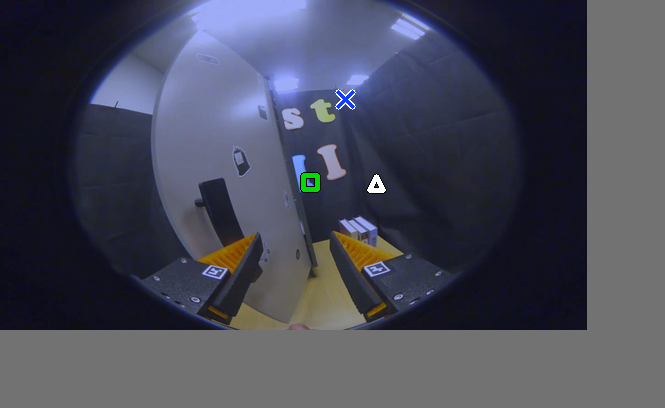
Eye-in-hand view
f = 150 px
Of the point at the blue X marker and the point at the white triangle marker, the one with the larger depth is the point at the blue X marker.
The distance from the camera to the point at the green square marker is 114.8 cm.
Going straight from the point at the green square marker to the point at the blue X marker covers 94.7 cm.
